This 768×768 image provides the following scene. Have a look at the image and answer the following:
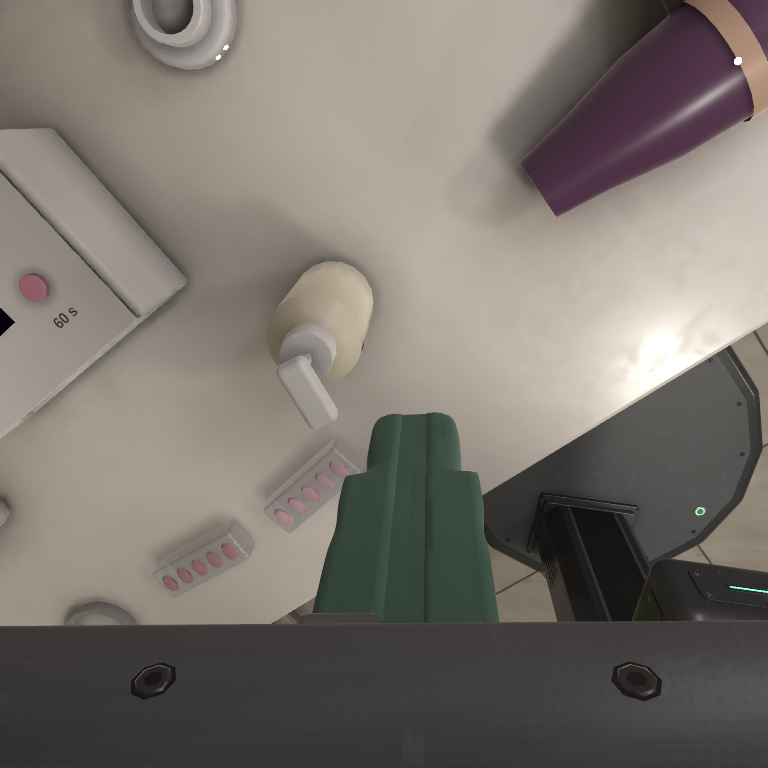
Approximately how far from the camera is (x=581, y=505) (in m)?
1.166

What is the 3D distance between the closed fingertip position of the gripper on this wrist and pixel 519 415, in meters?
0.371

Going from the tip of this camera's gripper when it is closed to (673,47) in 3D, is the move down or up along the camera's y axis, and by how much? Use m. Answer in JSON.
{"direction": "up", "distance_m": 0.204}

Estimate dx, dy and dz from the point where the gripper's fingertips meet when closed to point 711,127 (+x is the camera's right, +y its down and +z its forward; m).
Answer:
(0.181, -0.165, 0.210)

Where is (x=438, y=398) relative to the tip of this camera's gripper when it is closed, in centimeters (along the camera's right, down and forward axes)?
(3.6, -0.5, 35.6)

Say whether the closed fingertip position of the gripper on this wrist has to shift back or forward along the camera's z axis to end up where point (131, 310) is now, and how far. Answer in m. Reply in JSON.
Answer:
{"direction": "forward", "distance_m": 0.254}

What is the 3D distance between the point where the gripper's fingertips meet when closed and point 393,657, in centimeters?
9.4

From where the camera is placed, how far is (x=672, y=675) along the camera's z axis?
65mm

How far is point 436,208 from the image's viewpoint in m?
0.462

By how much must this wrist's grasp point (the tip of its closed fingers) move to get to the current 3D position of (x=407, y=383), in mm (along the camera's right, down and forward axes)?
(11, -17, 352)

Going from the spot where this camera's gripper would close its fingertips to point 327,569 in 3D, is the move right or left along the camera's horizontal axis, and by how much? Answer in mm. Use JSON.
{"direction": "left", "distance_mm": 17}

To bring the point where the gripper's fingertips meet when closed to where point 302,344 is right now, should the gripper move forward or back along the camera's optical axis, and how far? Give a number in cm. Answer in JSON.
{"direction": "forward", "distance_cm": 20.5}

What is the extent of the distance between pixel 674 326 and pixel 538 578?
119.7cm

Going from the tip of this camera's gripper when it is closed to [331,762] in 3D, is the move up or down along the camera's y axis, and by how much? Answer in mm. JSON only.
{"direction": "down", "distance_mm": 18}

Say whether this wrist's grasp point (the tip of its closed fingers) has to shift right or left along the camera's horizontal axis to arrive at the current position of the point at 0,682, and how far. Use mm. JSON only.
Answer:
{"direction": "left", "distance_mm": 50}

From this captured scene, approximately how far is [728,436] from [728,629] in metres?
1.184

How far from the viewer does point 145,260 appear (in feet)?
1.488

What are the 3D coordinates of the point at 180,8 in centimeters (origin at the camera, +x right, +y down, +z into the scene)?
(-12.9, -23.8, 40.8)

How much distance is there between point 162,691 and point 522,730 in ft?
0.121

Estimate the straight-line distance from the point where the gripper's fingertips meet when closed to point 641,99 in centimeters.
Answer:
30.5
